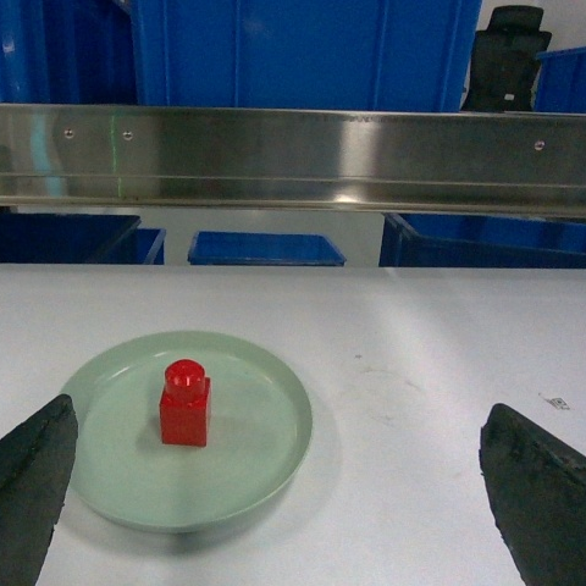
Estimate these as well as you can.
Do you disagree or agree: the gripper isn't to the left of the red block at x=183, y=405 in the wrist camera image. agree
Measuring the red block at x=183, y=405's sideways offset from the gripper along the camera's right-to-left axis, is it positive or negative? positive
